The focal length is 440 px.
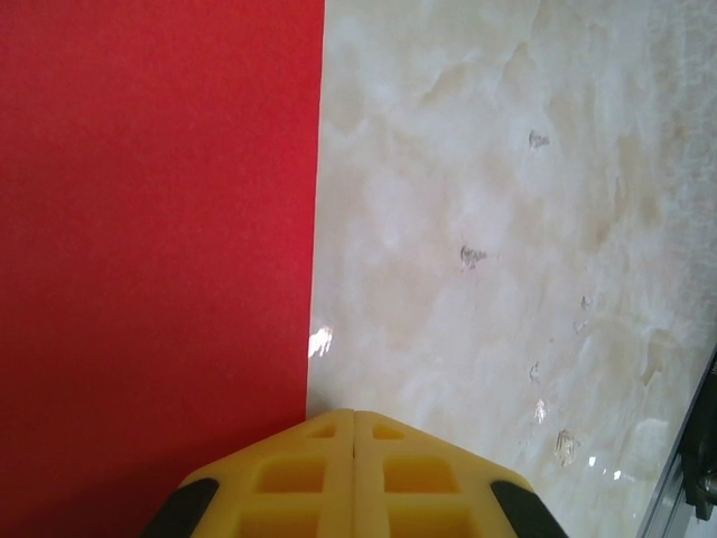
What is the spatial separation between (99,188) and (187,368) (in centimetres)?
3.2

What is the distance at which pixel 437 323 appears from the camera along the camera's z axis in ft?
0.384

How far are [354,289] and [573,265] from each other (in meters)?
0.110

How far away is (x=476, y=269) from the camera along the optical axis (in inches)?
5.01

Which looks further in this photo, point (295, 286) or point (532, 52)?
point (532, 52)

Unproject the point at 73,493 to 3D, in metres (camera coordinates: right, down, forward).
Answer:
(-0.042, 0.033, 0.065)

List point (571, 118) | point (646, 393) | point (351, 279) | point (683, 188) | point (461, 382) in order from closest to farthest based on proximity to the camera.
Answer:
point (351, 279)
point (461, 382)
point (571, 118)
point (646, 393)
point (683, 188)

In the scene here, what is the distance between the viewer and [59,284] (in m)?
0.062

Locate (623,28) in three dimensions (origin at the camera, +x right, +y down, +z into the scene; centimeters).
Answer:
(12.0, -10.8, 19.3)

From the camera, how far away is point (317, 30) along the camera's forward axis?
0.290 ft

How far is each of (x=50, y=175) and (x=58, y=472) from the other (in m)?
0.043

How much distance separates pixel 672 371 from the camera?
0.266 meters

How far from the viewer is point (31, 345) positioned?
6.0cm

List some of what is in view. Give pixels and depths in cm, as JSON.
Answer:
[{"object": "sheet", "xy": [158, 224], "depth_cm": 7.0}]

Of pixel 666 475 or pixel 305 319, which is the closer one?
pixel 305 319

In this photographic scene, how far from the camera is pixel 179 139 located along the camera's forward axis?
0.072m

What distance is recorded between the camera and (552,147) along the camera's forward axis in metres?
0.154

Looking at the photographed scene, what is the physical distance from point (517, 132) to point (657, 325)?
17.2 centimetres
